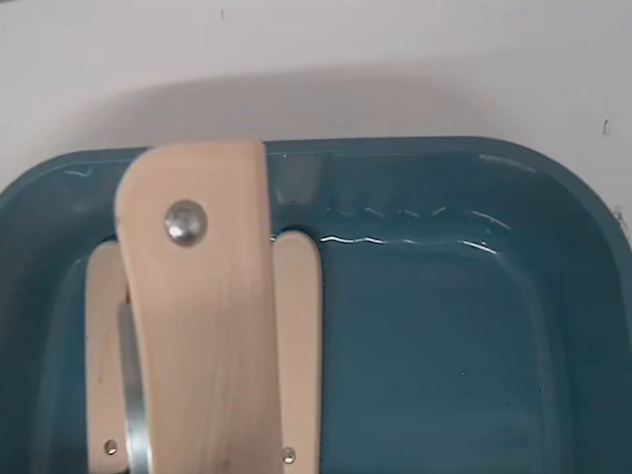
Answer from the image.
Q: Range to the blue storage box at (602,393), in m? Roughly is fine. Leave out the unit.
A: 0.24
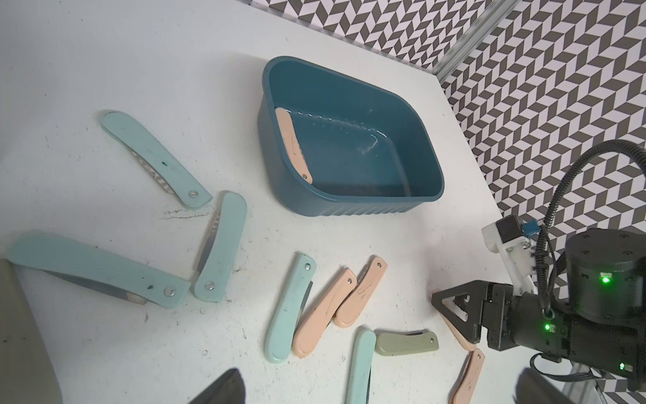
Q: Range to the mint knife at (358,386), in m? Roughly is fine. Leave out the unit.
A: 0.26
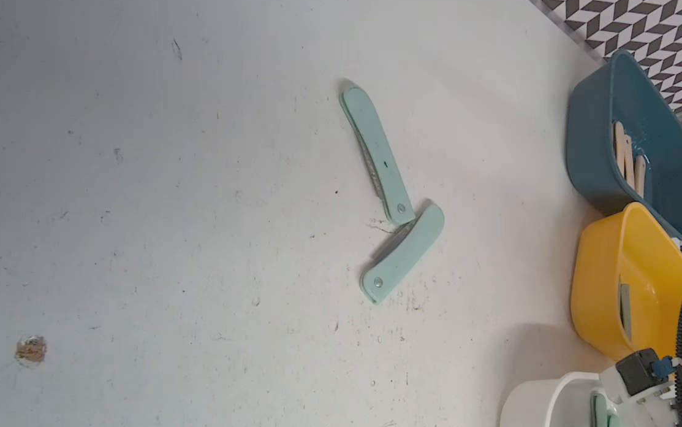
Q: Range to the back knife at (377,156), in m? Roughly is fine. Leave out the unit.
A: 0.33
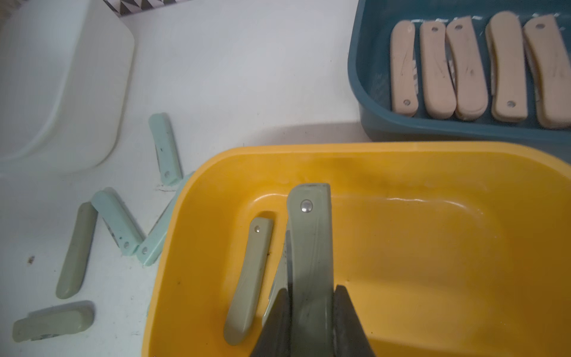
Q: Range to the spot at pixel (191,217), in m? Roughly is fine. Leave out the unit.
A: 0.15
